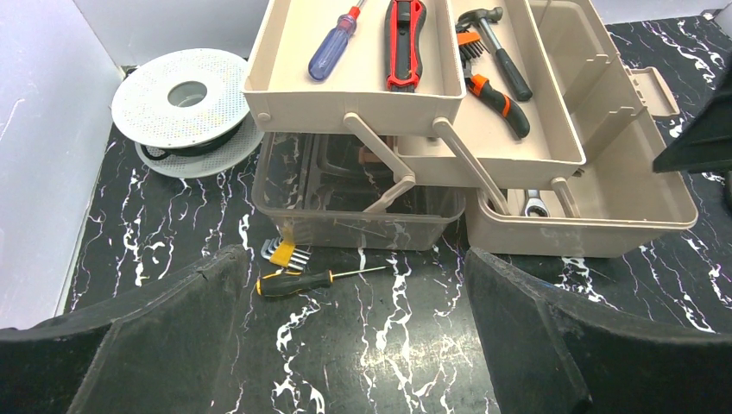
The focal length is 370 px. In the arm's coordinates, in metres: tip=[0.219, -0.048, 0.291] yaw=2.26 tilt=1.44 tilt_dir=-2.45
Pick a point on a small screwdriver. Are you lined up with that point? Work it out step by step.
Small screwdriver: pixel (298, 281)
Spot straight below the gripper: (353, 372)
Gap right in the picture ≈ -0.063 m
Gap up in the picture ≈ 0.092 m
Picture right, in the arm's axes = (cos(yaw), sin(yaw)) = (cos(2.26), sin(2.26)) = (-0.636, 0.772)
Picture up, in the arm's axes = (-sin(yaw), cos(yaw)) = (-0.772, -0.636)
Move = gap right · picture right + gap up · picture up = -0.063 · (-0.636, 0.772) + 0.092 · (-0.772, -0.636) = (-0.031, -0.107) m
Goal = tip + move = (0.219, -0.048) + (-0.031, -0.107) = (0.188, -0.155) m
Distance to move = √((-0.031)² + (-0.107)²) = 0.111 m
Lined up (within 0.02 m)? 0.111 ≥ 0.02, so no
